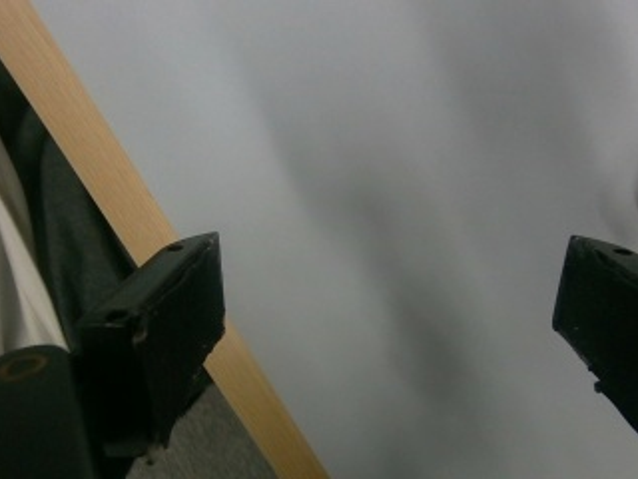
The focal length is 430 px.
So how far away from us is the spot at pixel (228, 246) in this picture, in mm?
175
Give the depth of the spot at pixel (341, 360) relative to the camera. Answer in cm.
18.0
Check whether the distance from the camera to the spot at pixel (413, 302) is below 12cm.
no
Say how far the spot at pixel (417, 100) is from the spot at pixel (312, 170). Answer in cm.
4.6
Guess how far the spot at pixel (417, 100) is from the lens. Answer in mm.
155
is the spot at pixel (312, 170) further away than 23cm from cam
no
